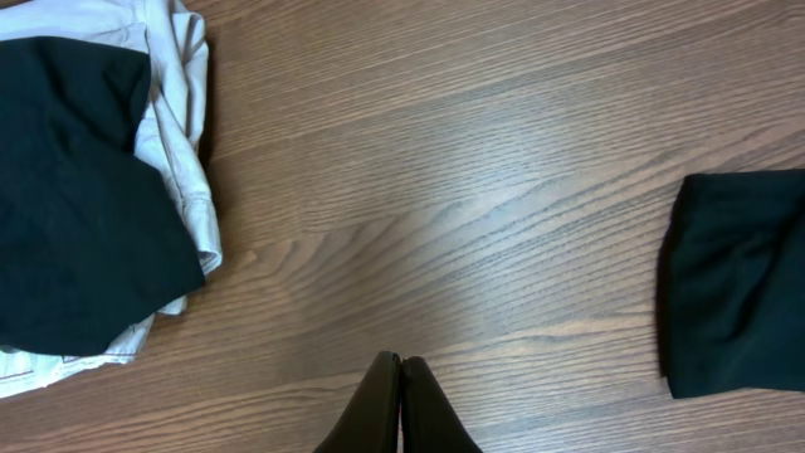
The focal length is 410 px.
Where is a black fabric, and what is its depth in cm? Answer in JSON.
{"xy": [98, 259], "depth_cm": 24.3}
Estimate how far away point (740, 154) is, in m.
0.333
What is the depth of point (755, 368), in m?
0.316
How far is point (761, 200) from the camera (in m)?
0.329
